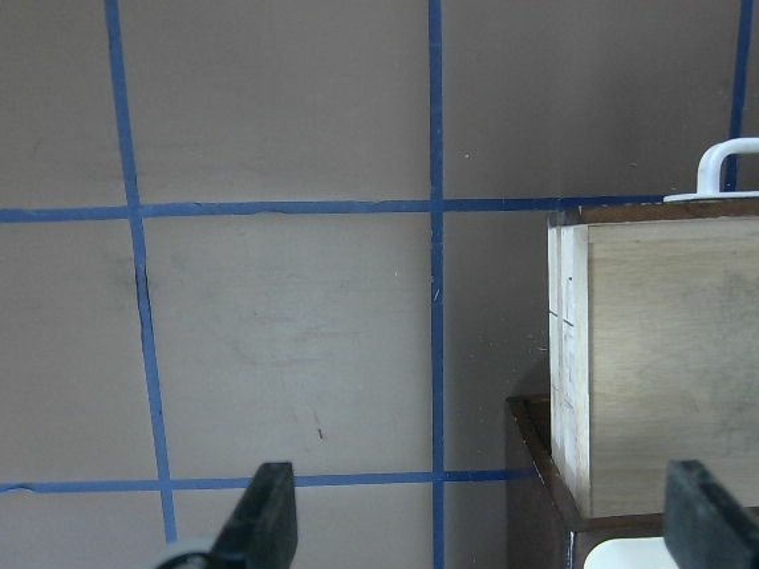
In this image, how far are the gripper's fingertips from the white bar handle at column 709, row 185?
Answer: The gap between the jaw tips and the white bar handle at column 709, row 185 is about 10.4 in.
